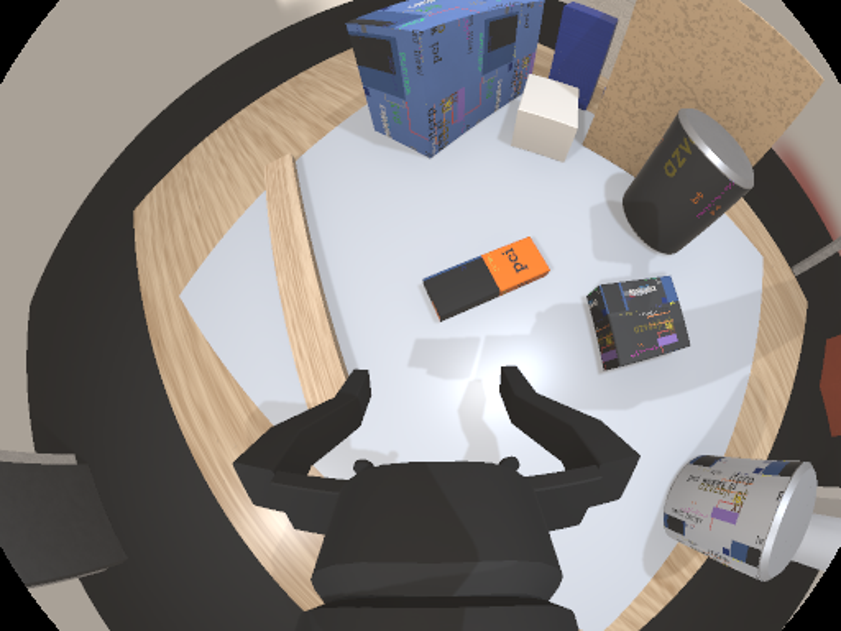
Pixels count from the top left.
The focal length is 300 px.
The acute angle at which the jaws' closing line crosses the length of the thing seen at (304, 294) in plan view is 70 degrees.
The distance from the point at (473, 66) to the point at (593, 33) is 145 millimetres.
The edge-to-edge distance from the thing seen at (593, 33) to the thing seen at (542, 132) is 38 millimetres.
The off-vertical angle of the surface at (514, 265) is 90 degrees.
